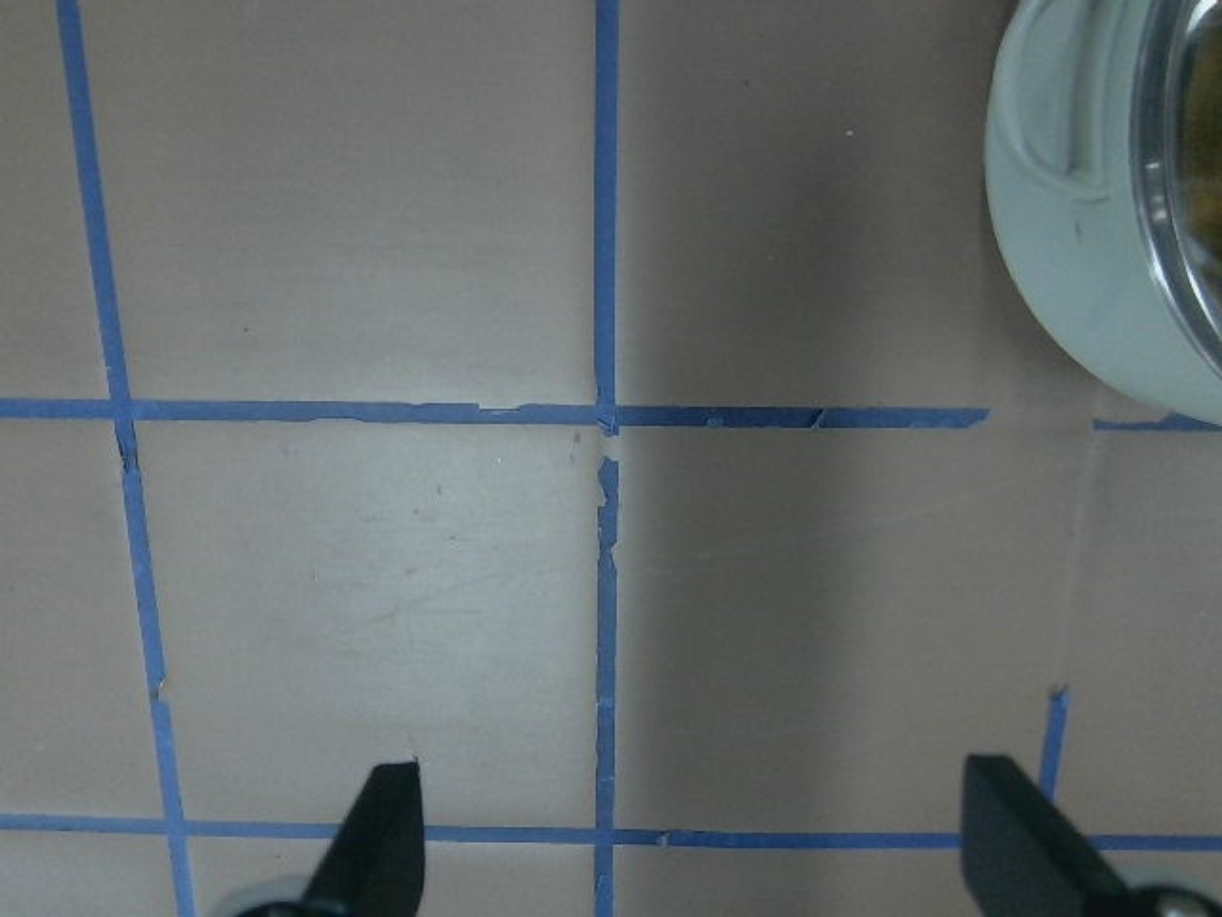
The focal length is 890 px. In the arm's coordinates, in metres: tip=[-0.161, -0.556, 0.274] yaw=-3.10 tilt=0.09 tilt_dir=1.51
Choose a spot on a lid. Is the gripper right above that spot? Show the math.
Lid: pixel (1177, 104)
Spot straight below the gripper: (650, 461)
Offset right in the picture: about 0.161 m
Offset up in the picture: about 0.138 m
Picture right, in the arm's axes = (cos(yaw), sin(yaw)) = (cos(-3.10), sin(-3.10)) = (-0.999, -0.042)
Picture up, in the arm's axes = (-sin(yaw), cos(yaw)) = (0.042, -0.999)
Move = offset right * picture right + offset up * picture up = 0.161 * (-0.999, -0.042) + 0.138 * (0.042, -0.999) = (-0.155, -0.145) m
New position = tip + move = (-0.161, -0.556) + (-0.155, -0.145) = (-0.316, -0.701) m
Distance to move = sqrt((-0.155)^2 + (-0.145)^2) = 0.212 m
Lined up (within 0.02 m)? 0.212 >= 0.02, so no
